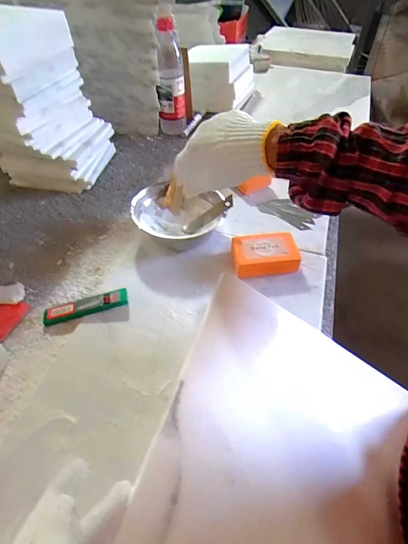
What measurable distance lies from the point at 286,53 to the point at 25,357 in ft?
4.04

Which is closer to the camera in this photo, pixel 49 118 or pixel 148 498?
pixel 148 498

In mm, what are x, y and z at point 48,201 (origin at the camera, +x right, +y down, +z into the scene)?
(-299, -136, 644)

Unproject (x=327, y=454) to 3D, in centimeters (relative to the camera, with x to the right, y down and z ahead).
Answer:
(12.8, 18.9, 34.7)

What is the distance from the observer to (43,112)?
0.56 meters

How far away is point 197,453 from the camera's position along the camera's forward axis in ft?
0.91

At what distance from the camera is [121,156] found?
75.5 centimetres

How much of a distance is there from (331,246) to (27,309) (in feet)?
1.56

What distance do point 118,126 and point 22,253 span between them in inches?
17.66

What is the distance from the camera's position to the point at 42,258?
0.54 meters

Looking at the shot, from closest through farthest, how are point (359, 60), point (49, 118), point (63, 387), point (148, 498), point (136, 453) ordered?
point (148, 498) → point (136, 453) → point (63, 387) → point (49, 118) → point (359, 60)

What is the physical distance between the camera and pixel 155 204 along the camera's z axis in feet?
1.86

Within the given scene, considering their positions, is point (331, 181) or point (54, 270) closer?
point (331, 181)

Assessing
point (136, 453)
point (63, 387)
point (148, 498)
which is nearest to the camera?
point (148, 498)

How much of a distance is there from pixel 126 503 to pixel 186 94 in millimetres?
805

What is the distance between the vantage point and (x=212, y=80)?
2.785 ft

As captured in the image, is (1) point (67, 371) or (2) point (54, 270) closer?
(1) point (67, 371)

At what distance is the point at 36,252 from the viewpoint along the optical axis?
0.55m

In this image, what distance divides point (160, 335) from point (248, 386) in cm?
14.1

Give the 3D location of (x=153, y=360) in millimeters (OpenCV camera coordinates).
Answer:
(-61, 107, 402)

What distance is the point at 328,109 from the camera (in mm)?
1014

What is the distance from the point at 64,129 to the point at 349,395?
62.9cm

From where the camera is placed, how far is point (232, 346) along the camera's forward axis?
0.35 m
